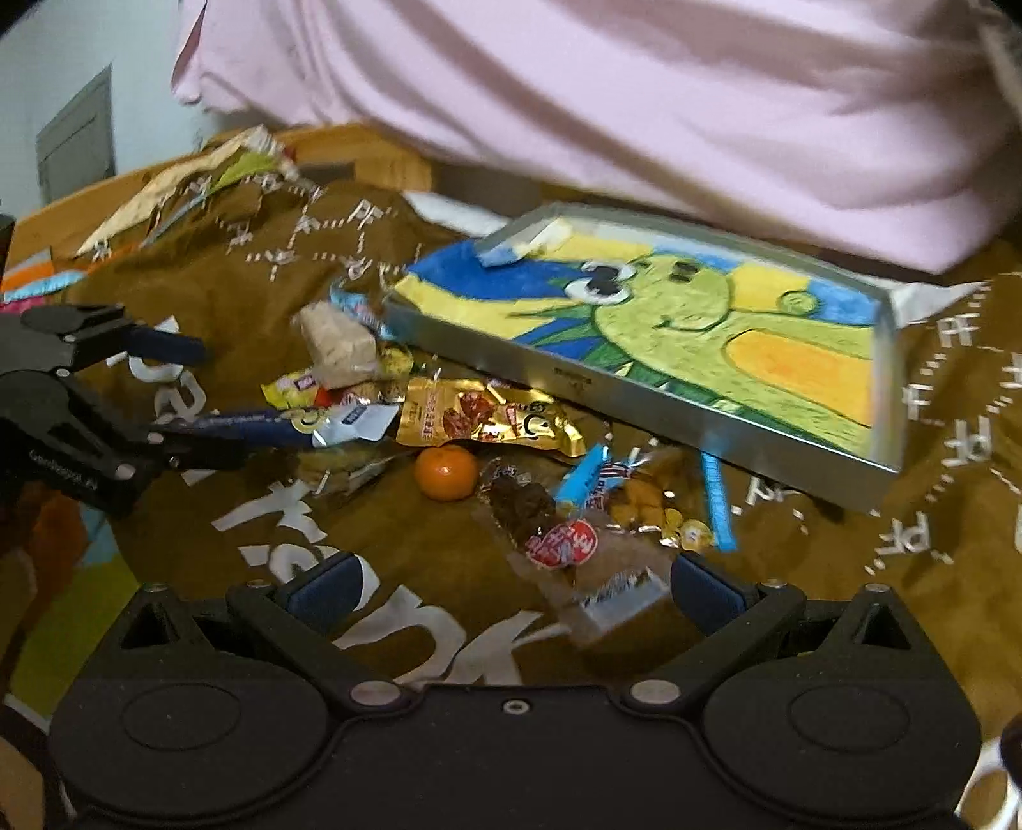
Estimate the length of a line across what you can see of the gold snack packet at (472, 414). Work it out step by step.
True span ~ 9.8 cm
Endpoints: (402, 410), (570, 421)
Span in the image = sqrt((570 - 402)**2 + (421 - 410)**2) = 168 px
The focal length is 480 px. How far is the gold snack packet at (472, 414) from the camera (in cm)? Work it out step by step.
Distance from the camera = focal length * true span / span in the image = 480 * 9.8 / 168 = 28.0 cm
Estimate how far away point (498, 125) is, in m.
0.42
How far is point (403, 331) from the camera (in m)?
0.34
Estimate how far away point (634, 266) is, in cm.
41.3
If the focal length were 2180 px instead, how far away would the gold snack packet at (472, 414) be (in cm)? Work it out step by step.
Distance from the camera = focal length * true span / span in the image = 2180 * 9.8 / 168 = 127.2 cm
